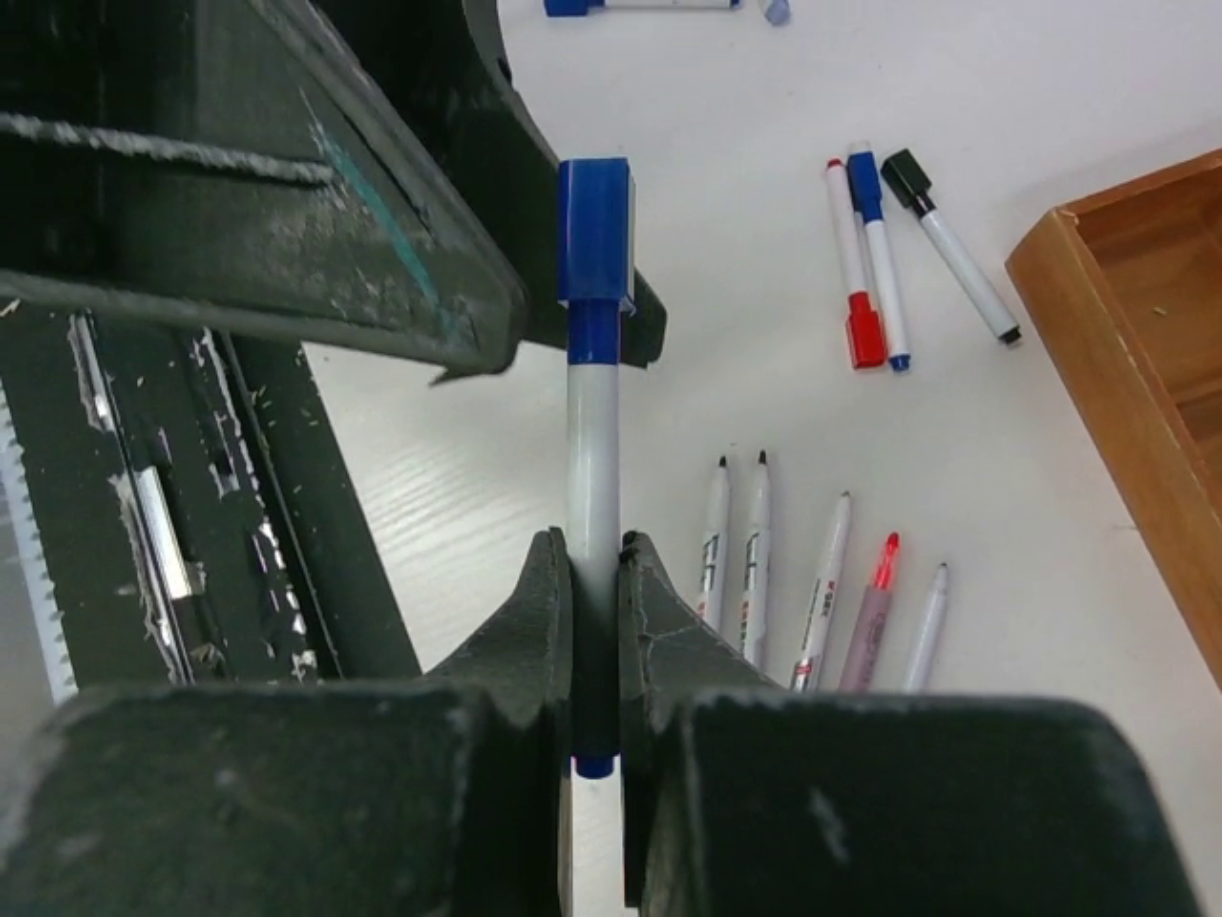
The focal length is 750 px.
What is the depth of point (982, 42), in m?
0.368
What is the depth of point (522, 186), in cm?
17.0
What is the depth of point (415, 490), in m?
0.355
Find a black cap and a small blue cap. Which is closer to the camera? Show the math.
Black cap: at (902, 170), depth: about 34.7 cm
Small blue cap: at (596, 186), depth: about 12.1 cm
Depths: 12.1 < 34.7
Closer: small blue cap
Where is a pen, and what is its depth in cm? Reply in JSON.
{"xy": [821, 610], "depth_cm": 31.2}
